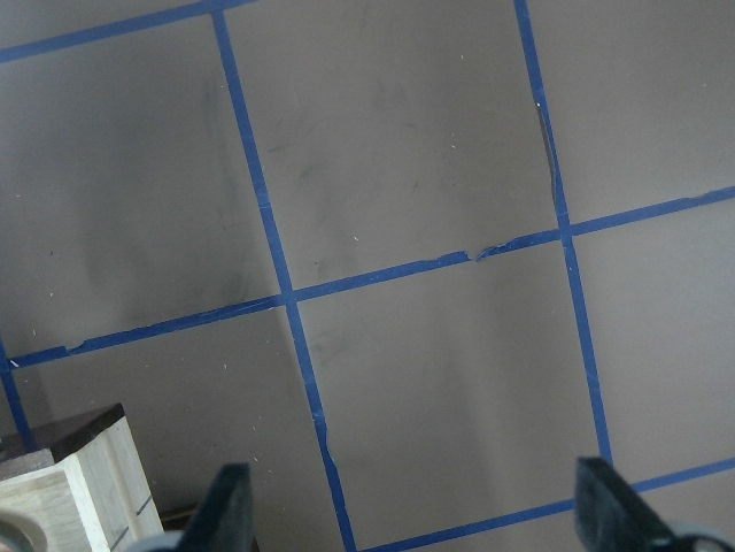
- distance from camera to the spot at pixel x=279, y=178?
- 43.4 centimetres
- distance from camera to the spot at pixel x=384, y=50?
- 42.5 centimetres
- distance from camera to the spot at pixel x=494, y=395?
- 46.3 centimetres
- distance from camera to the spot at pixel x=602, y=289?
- 45.6 centimetres
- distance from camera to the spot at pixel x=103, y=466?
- 34.8 centimetres
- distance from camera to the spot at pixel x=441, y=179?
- 43.9 centimetres
